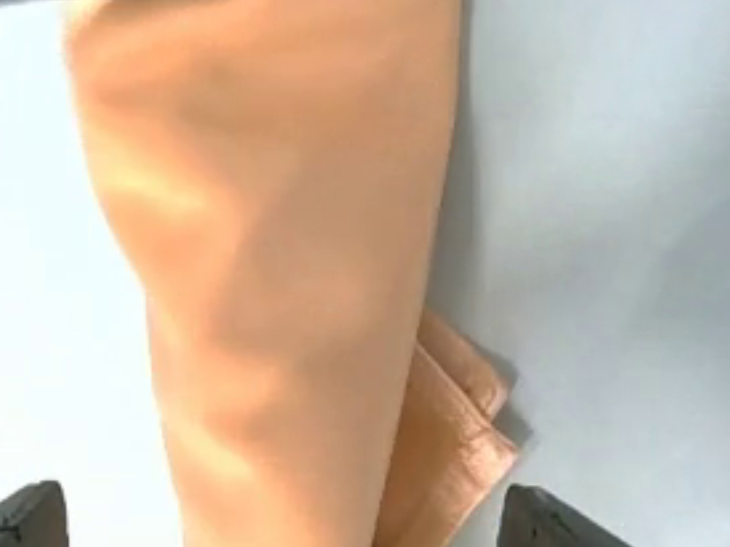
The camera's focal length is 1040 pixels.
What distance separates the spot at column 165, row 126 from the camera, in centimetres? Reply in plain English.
17 cm or so.
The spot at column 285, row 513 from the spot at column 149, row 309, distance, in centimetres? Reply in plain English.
Around 4 cm, point to point.
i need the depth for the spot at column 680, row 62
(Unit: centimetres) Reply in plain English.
Depth: 17 cm.
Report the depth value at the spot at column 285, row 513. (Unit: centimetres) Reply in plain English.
That's 18 cm.
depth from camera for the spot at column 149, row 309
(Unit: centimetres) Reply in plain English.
Maybe 19 cm.
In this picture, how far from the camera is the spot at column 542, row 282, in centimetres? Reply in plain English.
19 cm.
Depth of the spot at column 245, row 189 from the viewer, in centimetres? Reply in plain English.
18 cm, roughly.
